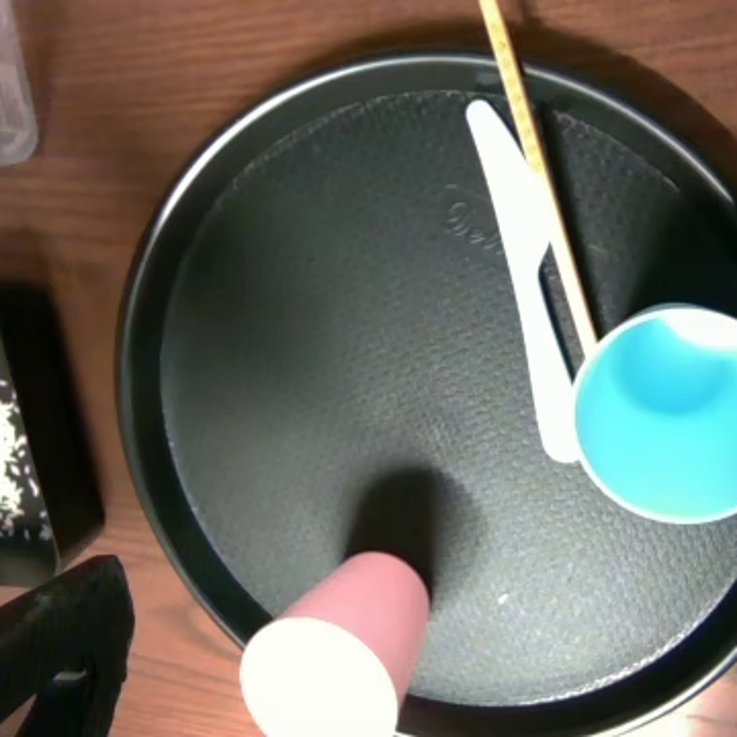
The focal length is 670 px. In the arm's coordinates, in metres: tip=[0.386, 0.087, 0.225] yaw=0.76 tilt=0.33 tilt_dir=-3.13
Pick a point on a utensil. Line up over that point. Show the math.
Utensil: at (510, 183)
Where the gripper would land: (573, 379)
Gap right in the picture ≈ -0.037 m
Gap up in the picture ≈ 0.073 m
Picture right, in the arm's axes = (cos(yaw), sin(yaw)) = (cos(0.76), sin(0.76)) = (0.725, 0.689)
Picture up, in the arm's axes = (-sin(yaw), cos(yaw)) = (-0.689, 0.725)
Move = gap right · picture right + gap up · picture up = -0.037 · (0.725, 0.689) + 0.073 · (-0.689, 0.725) = (-0.077, 0.027) m
Target = tip + move = (0.386, 0.087) + (-0.077, 0.027) = (0.309, 0.114) m
Distance to move = √((-0.077)² + 0.027²) = 0.082 m
Already lined up (within 0.02 m)? 0.082 ≥ 0.02, so no
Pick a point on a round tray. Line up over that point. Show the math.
Round tray: at (324, 400)
Where the gripper would land: (573, 379)
Gap right in the picture ≈ -0.139 m
Gap up in the picture ≈ -0.037 m
Picture right, in the arm's axes = (cos(yaw), sin(yaw)) = (cos(0.76), sin(0.76)) = (0.725, 0.689)
Picture up, in the arm's axes = (-sin(yaw), cos(yaw)) = (-0.689, 0.725)
Move = gap right · picture right + gap up · picture up = -0.139 · (0.725, 0.689) + (-0.037) · (-0.689, 0.725) = (-0.075, -0.123) m
Target = tip + move = (0.386, 0.087) + (-0.075, -0.123) = (0.311, -0.036) m
Distance to move = √((-0.075)² + (-0.123)²) = 0.144 m
Already lined up (within 0.02 m)? 0.144 ≥ 0.02, so no
